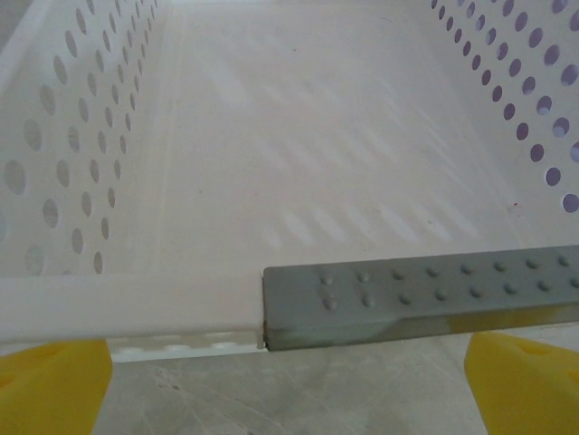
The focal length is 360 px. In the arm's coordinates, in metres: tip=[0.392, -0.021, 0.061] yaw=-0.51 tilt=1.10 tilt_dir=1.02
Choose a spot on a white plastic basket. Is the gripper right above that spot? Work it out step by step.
White plastic basket: at (194, 145)
Going straight down, the gripper lands at: (279, 388)
Gap right in the image ≈ -0.045 m
Gap up in the image ≈ 0.116 m
Image right, in the arm's axes = (cos(yaw), sin(yaw)) = (cos(-0.51), sin(-0.51)) = (0.873, -0.488)
Image up, in the arm's axes = (-sin(yaw), cos(yaw)) = (0.488, 0.873)
Move = gap right · image right + gap up · image up = -0.045 · (0.873, -0.488) + 0.116 · (0.488, 0.873) = (0.017, 0.123) m
New position = tip + move = (0.392, -0.021) + (0.017, 0.123) = (0.409, 0.102) m
Distance to move = √(0.017² + 0.123²) = 0.124 m
Lined up (within 0.02 m)? 0.124 ≥ 0.02, so no
